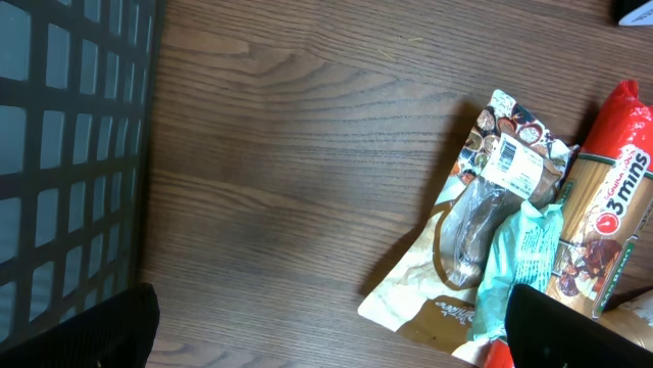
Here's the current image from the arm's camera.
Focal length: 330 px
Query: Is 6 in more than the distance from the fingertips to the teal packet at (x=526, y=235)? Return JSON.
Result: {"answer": false}
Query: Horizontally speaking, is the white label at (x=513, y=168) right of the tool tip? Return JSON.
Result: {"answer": true}
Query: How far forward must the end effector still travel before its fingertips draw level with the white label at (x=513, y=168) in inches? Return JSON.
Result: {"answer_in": 7}
